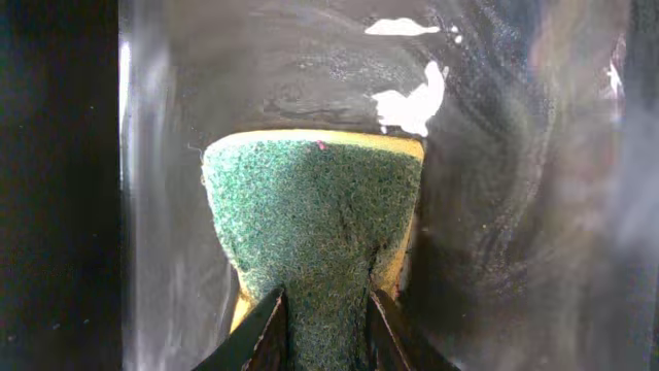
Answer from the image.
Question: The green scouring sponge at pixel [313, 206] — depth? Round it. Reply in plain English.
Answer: 9 centimeters or so.

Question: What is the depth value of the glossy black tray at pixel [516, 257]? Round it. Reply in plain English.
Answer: Roughly 10 centimeters from the viewpoint.

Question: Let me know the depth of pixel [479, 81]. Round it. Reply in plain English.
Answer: It's roughly 10 centimeters from the lens.

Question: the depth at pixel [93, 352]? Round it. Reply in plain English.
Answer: I'd say 11 centimeters.

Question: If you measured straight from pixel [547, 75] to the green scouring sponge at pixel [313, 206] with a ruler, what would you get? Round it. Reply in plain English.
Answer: Somewhere around 8 centimeters.

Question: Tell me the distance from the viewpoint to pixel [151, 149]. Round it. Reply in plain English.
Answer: Looks like 12 centimeters.

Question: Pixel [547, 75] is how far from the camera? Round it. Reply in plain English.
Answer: Close to 10 centimeters.

